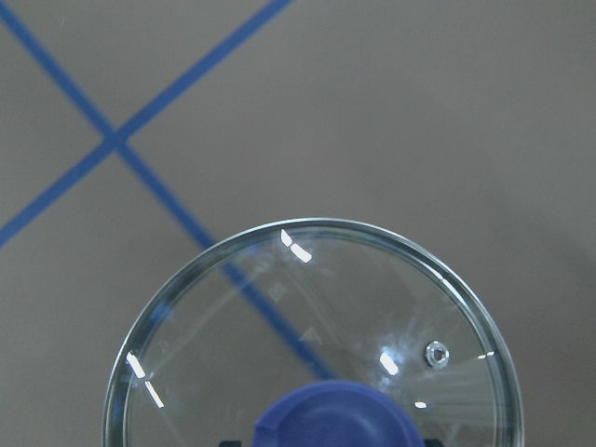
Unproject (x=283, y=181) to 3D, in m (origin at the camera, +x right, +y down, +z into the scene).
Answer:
(-0.010, -0.029, 0.284)

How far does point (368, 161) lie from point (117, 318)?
19.4 cm

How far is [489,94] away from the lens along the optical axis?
28.3cm

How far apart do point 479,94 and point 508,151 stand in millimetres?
42

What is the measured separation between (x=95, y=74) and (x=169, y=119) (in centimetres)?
6.0

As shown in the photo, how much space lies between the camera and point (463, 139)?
0.928ft

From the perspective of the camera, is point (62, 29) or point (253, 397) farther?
point (62, 29)

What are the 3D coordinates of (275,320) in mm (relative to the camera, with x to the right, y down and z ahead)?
(-15, 61, 277)

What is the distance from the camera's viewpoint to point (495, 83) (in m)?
0.284

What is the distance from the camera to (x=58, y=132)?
0.947ft

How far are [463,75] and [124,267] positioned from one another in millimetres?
256

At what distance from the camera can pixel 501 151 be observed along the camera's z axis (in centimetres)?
28.2

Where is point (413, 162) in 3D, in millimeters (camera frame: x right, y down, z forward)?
(76, -41, 283)

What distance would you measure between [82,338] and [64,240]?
0.215 feet

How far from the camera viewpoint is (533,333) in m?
0.278

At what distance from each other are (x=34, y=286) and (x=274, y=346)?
0.536 ft

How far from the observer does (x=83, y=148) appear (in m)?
0.288

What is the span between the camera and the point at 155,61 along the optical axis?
0.950 feet

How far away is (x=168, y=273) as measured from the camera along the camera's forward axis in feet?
0.933

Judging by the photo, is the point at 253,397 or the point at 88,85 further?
the point at 88,85
